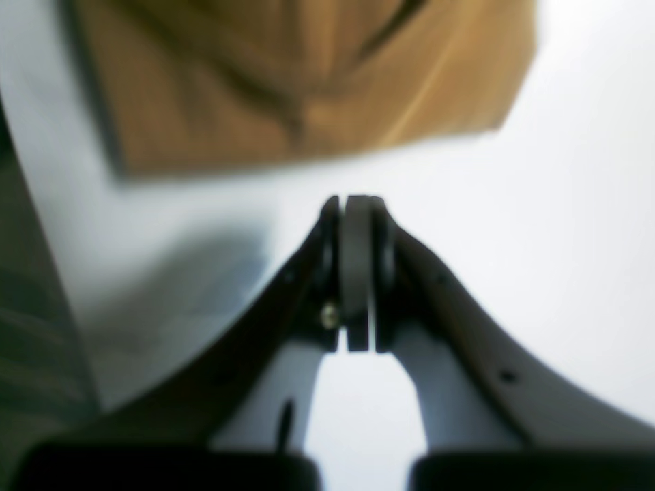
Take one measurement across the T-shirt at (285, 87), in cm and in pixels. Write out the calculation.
Actual size: about 16.0 cm
Endpoints: (97, 87), (519, 87)
Size in the image = 519 - 97 = 422 px
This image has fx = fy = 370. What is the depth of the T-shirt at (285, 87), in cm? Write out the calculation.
Depth = focal length * actual size / size in the image = 370 * 16.0 / 422 = 14.0 cm
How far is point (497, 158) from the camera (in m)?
0.158
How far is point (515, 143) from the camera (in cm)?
15.6
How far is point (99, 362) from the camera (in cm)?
19.4
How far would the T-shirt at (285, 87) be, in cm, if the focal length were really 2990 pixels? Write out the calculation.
Depth = focal length * actual size / size in the image = 2990 * 16.0 / 422 = 113.4 cm
